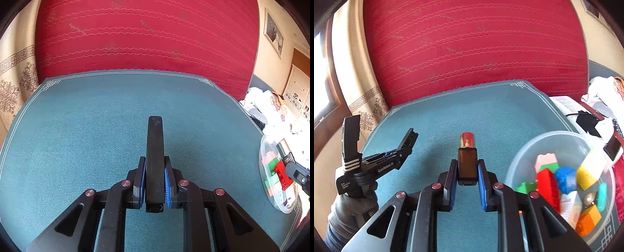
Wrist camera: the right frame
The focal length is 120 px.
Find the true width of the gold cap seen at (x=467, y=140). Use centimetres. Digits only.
1.6
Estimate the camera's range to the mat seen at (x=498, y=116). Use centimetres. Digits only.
32.8
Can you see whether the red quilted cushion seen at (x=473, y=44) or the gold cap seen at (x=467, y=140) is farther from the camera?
red quilted cushion
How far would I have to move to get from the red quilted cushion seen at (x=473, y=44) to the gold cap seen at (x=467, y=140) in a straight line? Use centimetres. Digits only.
60.4
